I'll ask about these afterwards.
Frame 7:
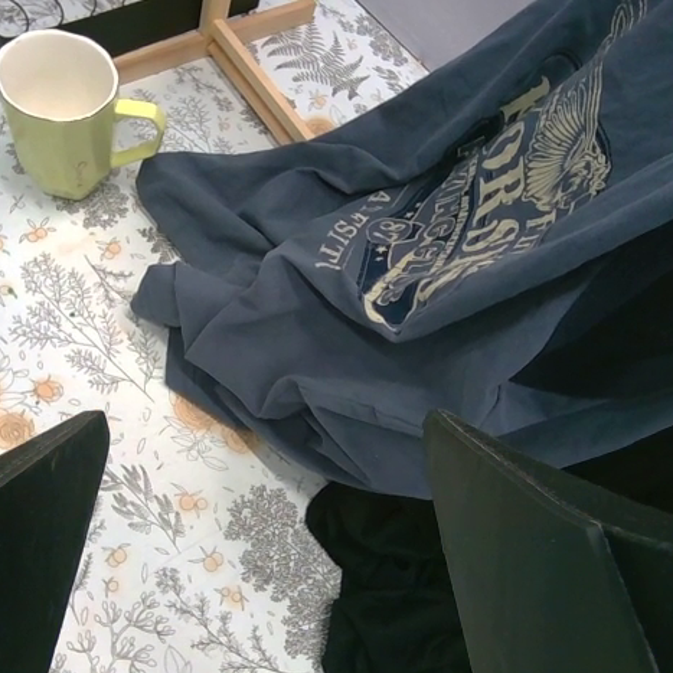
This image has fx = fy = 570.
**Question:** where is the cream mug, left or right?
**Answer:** left

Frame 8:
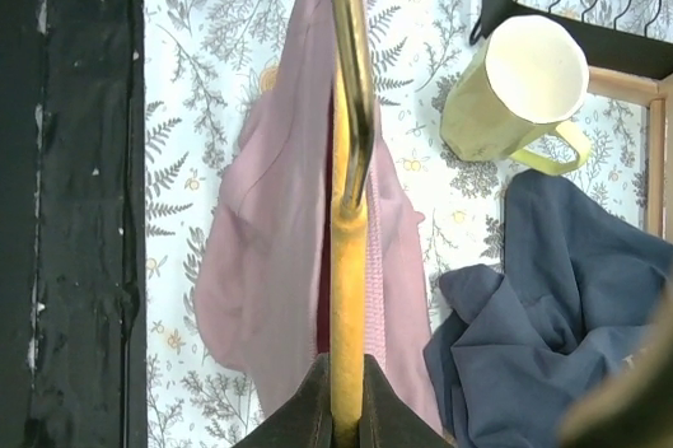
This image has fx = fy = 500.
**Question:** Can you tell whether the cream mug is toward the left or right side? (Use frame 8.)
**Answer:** right

